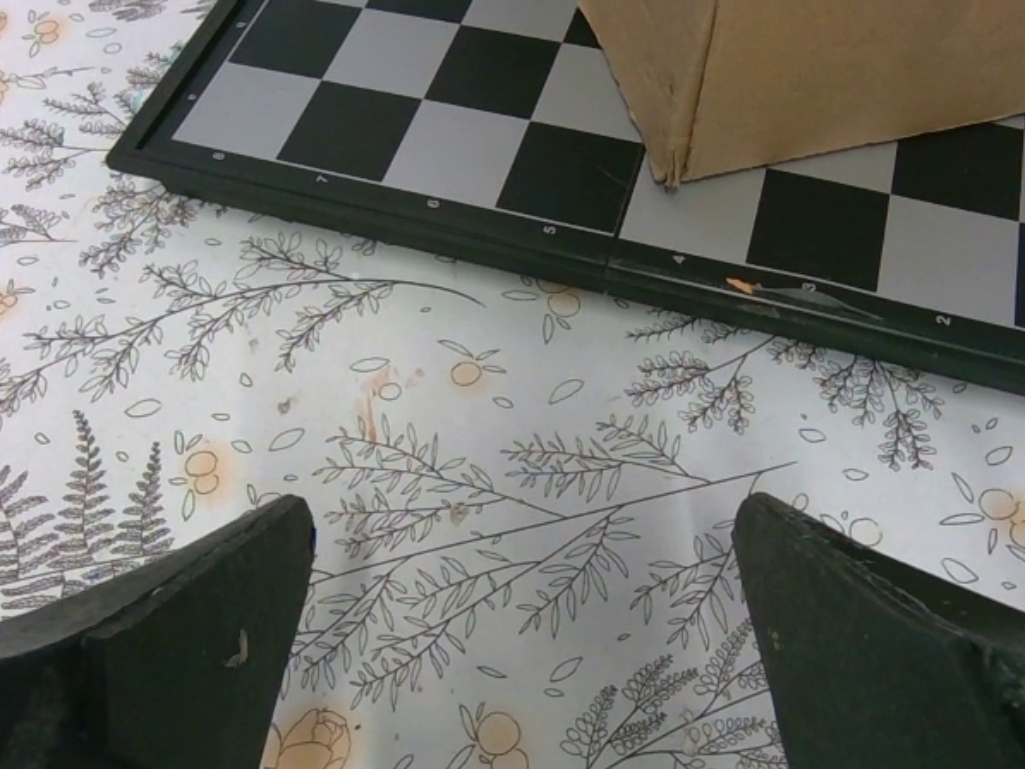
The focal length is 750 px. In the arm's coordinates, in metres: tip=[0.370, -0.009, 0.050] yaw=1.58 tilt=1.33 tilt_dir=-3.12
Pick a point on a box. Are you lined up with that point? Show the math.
Box: pixel (763, 81)
Spot straight below the gripper: (531, 571)
Gap right in the image ≈ 0.061 m
Gap up in the image ≈ 0.109 m
Image right, in the arm's axes = (cos(yaw), sin(yaw)) = (cos(1.58), sin(1.58)) = (-0.009, 1.000)
Image up, in the arm's axes = (-sin(yaw), cos(yaw)) = (-1.000, -0.009)
Move = gap right * image right + gap up * image up = 0.061 * (-0.009, 1.000) + 0.109 * (-1.000, -0.009) = (-0.110, 0.060) m
Goal = tip + move = (0.370, -0.009) + (-0.110, 0.060) = (0.260, 0.051) m
Length of the move = sqrt((-0.110)^2 + 0.060^2) = 0.125 m
Lined up (within 0.02 m)? 0.125 >= 0.02, so no
